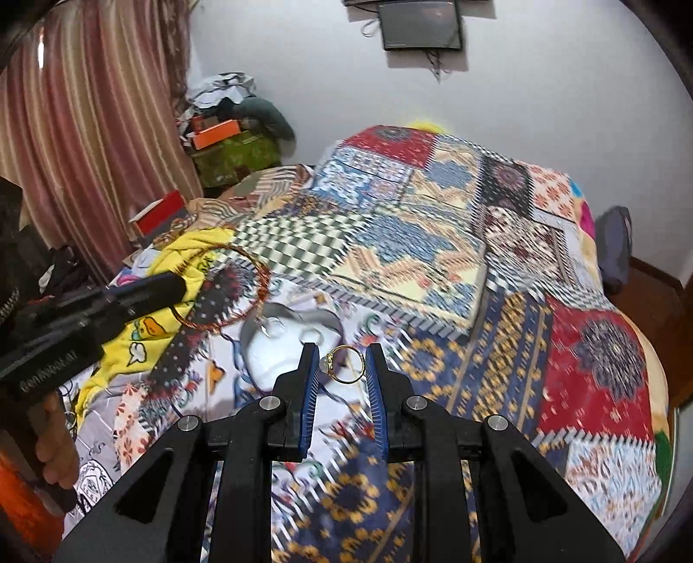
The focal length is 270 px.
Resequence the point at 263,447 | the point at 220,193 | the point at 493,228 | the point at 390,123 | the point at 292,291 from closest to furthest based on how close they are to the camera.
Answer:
the point at 263,447 < the point at 292,291 < the point at 493,228 < the point at 390,123 < the point at 220,193

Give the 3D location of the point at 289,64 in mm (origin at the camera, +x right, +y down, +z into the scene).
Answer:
(-296, -1363, 1198)

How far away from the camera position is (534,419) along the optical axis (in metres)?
0.165

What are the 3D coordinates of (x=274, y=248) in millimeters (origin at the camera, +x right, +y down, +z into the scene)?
(-86, -52, 357)

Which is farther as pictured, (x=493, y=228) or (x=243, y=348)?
(x=493, y=228)

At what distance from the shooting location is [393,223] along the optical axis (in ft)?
1.227

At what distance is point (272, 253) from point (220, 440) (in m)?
0.310

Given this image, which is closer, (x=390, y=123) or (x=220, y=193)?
(x=390, y=123)

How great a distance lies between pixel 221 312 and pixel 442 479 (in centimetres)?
33.0

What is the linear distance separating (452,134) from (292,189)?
0.904m

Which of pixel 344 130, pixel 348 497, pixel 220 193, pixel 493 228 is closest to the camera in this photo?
pixel 348 497

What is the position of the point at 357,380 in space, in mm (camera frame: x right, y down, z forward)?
(18, 85, 233)

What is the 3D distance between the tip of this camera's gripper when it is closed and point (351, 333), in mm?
142

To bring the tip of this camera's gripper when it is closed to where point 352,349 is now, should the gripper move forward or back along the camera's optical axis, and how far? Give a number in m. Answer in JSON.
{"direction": "forward", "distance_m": 0.127}

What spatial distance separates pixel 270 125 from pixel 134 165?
3.168 ft

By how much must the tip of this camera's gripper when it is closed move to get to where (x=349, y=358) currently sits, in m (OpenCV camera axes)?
(0.010, 0.033, 0.122)

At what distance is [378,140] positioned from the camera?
0.657 meters

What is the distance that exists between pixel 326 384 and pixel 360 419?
4.6 centimetres

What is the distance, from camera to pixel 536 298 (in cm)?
24.2

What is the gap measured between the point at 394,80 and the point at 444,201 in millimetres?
1036

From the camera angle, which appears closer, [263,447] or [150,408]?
[263,447]

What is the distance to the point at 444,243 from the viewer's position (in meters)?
0.328

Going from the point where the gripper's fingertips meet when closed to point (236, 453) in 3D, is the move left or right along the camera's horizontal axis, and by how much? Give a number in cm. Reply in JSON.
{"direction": "left", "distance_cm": 2.7}

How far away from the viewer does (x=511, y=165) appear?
1.887ft

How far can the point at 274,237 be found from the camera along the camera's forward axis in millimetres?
382

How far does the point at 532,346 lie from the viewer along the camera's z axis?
20.9 cm

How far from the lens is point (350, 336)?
26.9cm
